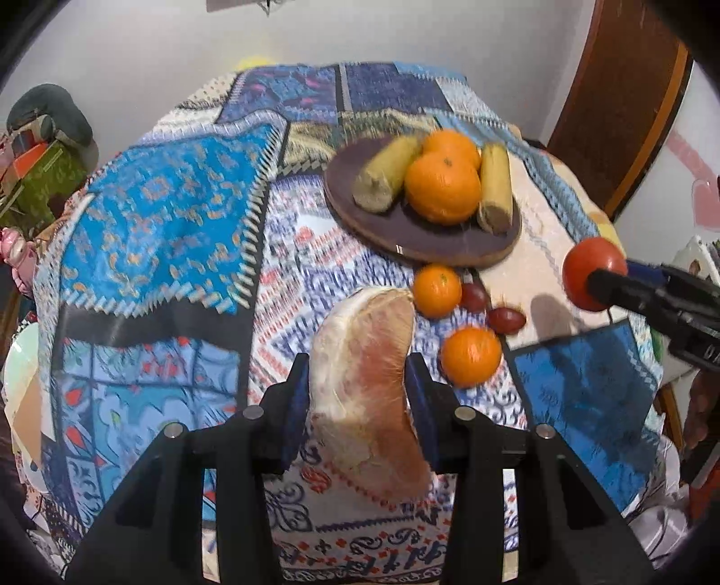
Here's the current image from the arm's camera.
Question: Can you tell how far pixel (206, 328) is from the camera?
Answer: 15.3 centimetres

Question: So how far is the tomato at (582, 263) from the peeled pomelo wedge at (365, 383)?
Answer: 14.4 centimetres

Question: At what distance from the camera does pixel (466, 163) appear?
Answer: 20.7 centimetres

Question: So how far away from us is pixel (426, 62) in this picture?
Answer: 106.1 centimetres

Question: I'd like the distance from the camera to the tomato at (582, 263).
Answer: 12.7 centimetres

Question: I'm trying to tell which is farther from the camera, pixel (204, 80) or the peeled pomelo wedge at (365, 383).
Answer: pixel (204, 80)

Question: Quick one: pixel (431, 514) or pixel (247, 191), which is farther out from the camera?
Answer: pixel (247, 191)

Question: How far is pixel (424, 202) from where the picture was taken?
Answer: 20.8 centimetres

